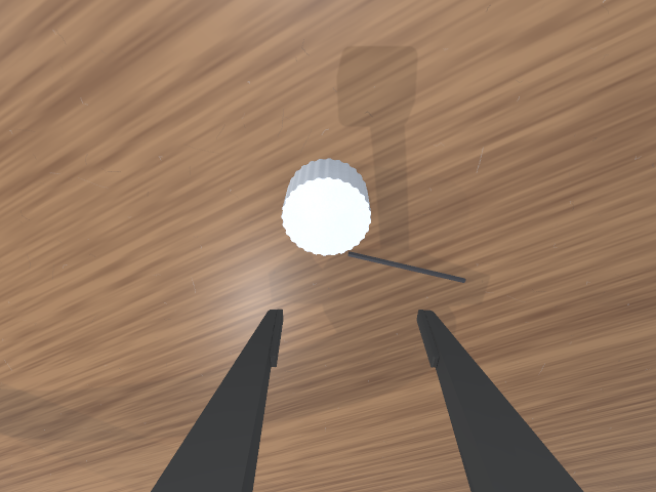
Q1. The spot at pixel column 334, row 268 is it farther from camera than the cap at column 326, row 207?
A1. Yes

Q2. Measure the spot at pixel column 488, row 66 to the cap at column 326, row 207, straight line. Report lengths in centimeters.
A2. About 9.0 centimeters.

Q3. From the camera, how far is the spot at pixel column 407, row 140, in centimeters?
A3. It's roughly 16.9 centimeters from the lens.

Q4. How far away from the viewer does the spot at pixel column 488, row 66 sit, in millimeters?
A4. I'd estimate 151 millimeters.

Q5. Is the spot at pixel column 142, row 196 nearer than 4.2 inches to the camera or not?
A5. No

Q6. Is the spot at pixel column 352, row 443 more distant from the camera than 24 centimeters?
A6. Yes

